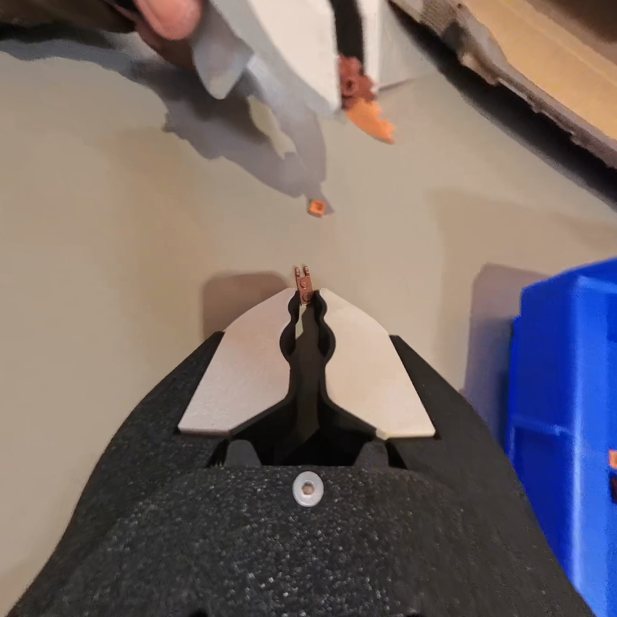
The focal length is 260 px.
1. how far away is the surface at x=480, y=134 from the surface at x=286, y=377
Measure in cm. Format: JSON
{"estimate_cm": 21.2}
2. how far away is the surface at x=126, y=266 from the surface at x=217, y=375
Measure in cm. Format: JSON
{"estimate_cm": 11.0}
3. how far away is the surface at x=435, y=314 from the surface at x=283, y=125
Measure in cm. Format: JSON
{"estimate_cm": 15.3}
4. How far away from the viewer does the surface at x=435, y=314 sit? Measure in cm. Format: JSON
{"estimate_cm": 15.3}
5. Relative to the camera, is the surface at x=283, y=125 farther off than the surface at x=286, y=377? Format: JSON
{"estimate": true}
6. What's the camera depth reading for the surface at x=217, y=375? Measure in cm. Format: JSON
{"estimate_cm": 7.8}
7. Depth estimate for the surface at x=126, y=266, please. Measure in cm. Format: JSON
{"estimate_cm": 14.6}
